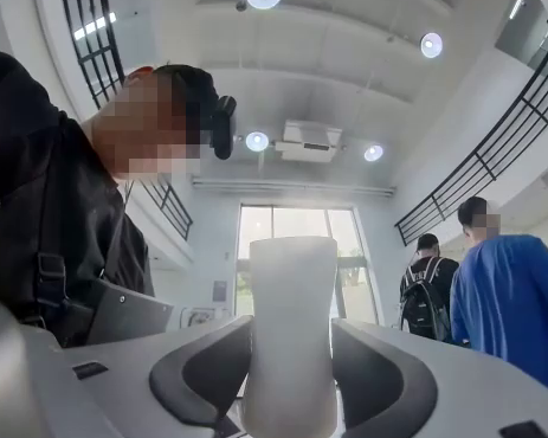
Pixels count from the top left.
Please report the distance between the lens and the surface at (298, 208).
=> 661.1 cm
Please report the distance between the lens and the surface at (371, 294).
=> 507.2 cm
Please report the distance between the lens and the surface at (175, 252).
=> 397.3 cm
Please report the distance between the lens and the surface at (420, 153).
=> 468.3 cm
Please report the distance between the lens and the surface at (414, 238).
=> 507.5 cm
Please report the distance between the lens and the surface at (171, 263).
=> 402.8 cm
